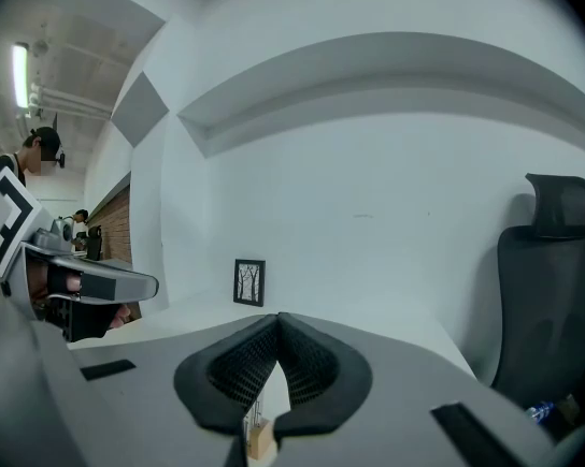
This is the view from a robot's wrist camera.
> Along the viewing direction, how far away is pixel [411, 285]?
I'd estimate 37.8cm.
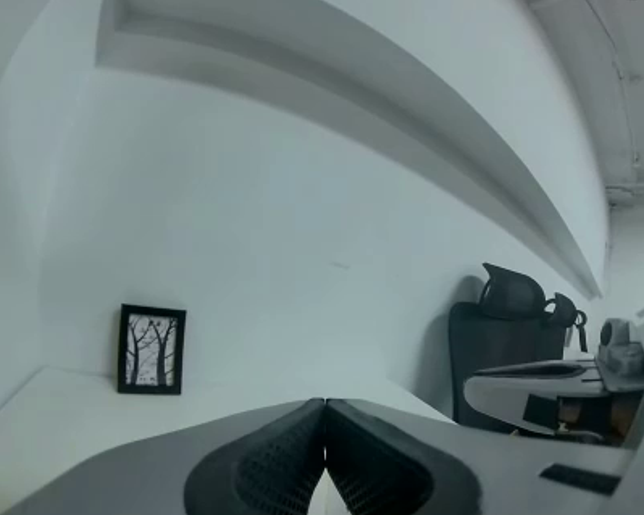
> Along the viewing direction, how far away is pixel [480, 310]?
I'd estimate 65.1cm.
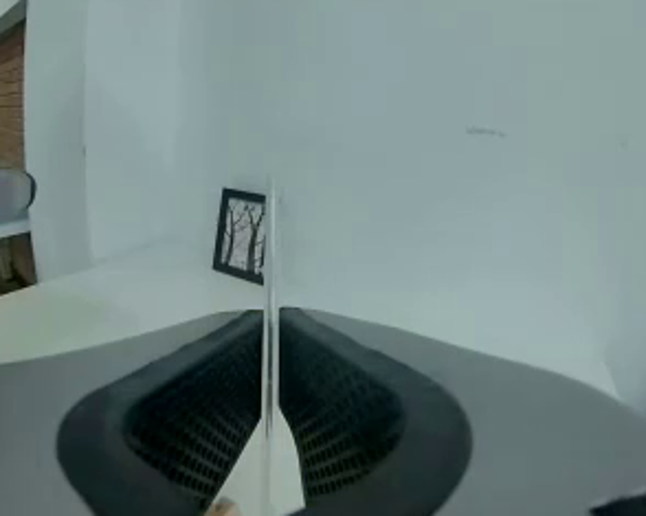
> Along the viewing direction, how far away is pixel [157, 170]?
I'd estimate 61.1cm.
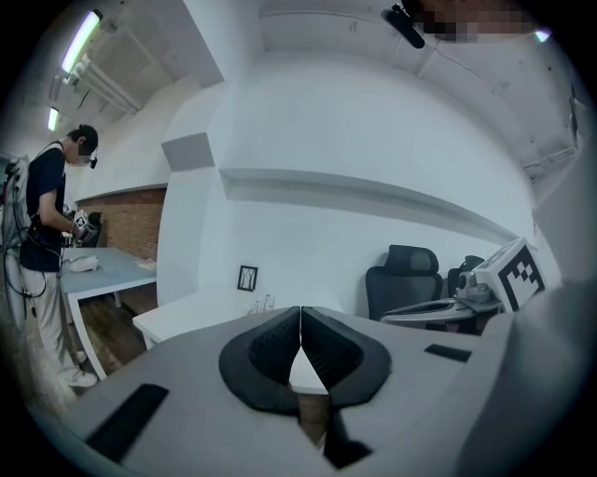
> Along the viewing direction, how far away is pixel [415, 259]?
I'd estimate 69.9cm.
